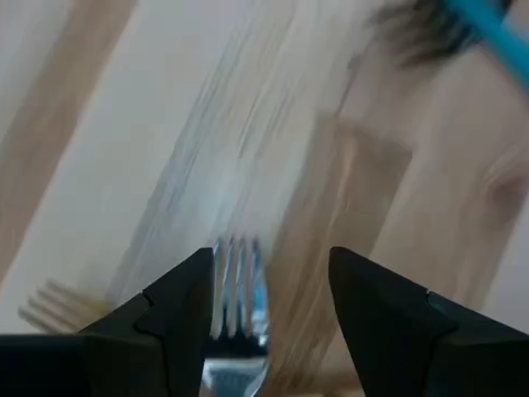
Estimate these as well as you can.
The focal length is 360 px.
How far is the silver fork at 238,321 from the end effector fingertips? Tell me briefly. -> The gap is 3.6 centimetres.
